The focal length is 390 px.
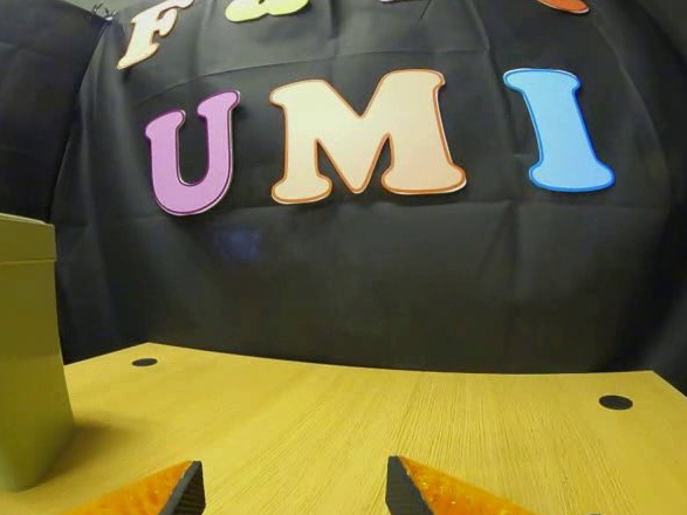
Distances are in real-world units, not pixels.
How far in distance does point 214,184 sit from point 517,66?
695mm

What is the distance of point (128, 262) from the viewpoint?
88.4cm

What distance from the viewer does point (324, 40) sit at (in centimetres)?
68.1

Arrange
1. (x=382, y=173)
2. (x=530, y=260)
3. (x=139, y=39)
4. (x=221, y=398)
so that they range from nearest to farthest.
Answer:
(x=221, y=398) → (x=530, y=260) → (x=382, y=173) → (x=139, y=39)

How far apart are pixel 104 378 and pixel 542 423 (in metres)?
0.730

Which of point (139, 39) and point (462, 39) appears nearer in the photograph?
point (462, 39)

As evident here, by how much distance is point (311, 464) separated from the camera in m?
0.321

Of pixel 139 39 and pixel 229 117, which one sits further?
pixel 139 39

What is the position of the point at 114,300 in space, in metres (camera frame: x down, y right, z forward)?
(0.126, -0.662, 0.924)

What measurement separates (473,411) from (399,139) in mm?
513

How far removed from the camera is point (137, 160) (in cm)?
85.7

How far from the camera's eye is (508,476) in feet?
0.898

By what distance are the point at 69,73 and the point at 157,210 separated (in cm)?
72.4

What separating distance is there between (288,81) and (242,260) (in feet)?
1.481

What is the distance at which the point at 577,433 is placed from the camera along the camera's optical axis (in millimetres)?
334

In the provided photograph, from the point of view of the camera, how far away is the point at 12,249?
9.22 inches

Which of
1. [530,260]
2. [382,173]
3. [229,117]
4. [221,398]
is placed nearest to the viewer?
[221,398]

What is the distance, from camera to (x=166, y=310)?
0.841 meters

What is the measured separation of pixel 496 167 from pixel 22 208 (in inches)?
44.57

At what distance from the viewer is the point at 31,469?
0.637ft

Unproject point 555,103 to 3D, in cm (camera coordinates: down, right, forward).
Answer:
(-33.1, 39.6, 54.2)

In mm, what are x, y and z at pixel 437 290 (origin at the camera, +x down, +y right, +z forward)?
(62, 163, 628)

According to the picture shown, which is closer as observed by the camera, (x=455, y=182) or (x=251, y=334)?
(x=455, y=182)
